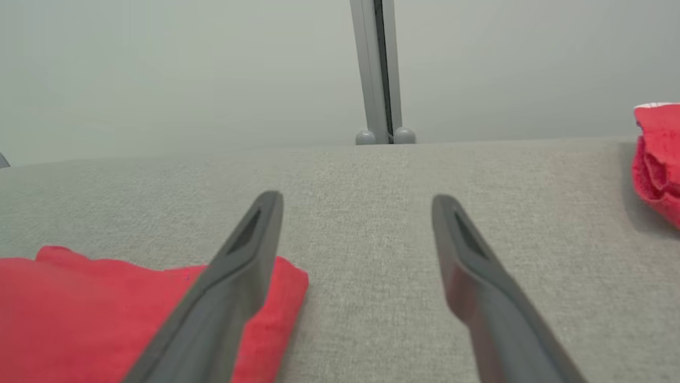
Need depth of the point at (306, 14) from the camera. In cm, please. Approximately 61.1cm.
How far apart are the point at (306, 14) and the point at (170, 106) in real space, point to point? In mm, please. Approximately 348mm.
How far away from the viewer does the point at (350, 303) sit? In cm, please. Approximately 21.9cm.
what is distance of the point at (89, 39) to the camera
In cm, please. Approximately 73.5cm.
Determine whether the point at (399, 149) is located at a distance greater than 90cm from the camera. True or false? False.
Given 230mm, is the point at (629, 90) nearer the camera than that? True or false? False.
